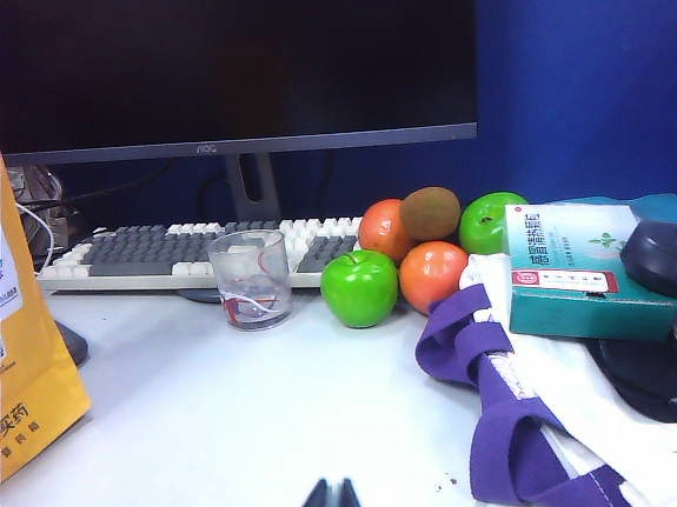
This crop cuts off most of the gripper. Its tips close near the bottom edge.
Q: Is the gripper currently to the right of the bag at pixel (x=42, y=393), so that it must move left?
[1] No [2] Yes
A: [2]
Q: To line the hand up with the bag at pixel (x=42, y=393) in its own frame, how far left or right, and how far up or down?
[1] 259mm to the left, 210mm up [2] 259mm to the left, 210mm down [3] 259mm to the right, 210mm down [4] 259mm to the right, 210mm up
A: [2]
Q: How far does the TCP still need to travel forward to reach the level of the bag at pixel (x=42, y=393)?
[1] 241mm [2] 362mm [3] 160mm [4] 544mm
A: [1]
